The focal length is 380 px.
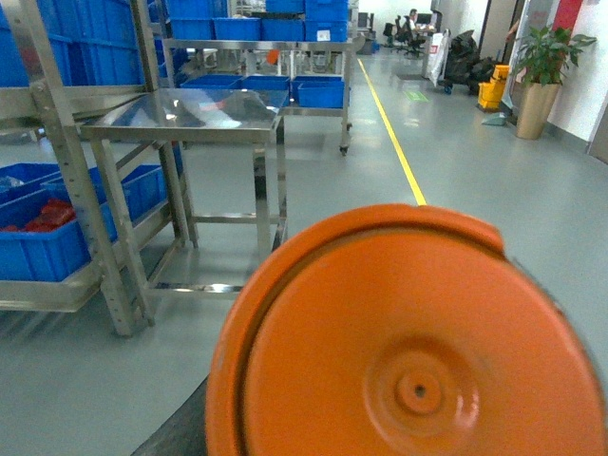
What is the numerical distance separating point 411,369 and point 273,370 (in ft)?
0.094

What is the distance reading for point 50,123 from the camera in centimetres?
99.6

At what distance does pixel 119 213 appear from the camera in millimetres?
1224

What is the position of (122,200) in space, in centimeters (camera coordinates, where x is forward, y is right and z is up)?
(121.8, -60.2, 11.5)

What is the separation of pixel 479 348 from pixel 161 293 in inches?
57.21

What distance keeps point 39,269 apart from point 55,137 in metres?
0.407

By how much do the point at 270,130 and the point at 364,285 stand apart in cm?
105.3

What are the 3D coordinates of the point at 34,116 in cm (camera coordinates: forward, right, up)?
(97.2, -70.5, 30.9)

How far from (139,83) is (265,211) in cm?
89.9

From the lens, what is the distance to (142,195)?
5.680 ft

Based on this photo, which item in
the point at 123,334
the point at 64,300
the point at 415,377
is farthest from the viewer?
the point at 123,334

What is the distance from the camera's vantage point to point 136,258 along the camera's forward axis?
4.403ft

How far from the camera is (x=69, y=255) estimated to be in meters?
1.173

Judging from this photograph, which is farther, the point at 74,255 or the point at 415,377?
the point at 74,255

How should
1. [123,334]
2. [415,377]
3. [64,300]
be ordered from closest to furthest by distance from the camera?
[415,377] → [64,300] → [123,334]

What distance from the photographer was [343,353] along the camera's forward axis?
8.0cm

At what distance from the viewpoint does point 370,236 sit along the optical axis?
8.4 cm

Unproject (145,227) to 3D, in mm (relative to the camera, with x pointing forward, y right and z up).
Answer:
(1650, -712, 40)

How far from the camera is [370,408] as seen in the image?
0.077 m

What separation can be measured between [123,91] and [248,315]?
159.6 cm

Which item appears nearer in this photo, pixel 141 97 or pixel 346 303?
pixel 346 303

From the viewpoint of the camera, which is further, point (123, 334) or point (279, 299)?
point (123, 334)

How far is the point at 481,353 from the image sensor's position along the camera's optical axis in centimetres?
7.8
